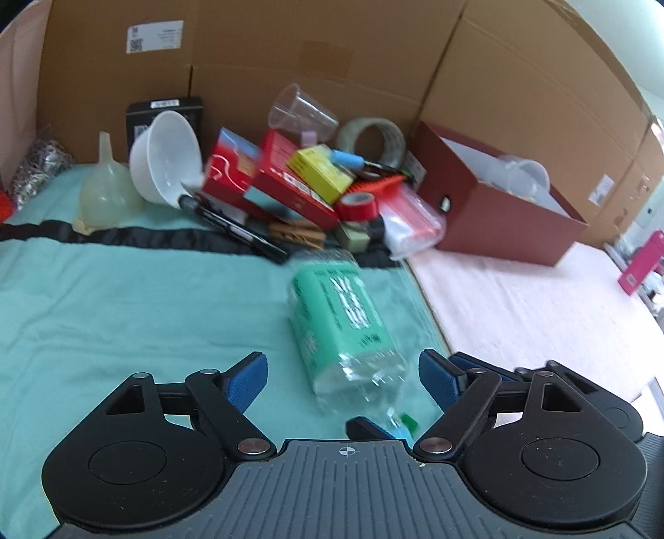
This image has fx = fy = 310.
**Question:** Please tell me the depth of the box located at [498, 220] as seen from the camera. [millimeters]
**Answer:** It's roughly 355 mm from the lens.

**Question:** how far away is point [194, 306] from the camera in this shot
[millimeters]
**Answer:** The camera is 237 mm from point [194, 306].

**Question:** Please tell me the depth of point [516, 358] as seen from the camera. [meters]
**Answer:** The depth is 0.289 m.

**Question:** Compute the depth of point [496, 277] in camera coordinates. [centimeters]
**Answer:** 38.3 cm or so.

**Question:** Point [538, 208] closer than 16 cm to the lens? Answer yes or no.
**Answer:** No.

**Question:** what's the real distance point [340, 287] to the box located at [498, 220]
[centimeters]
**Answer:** roughly 25.5 cm

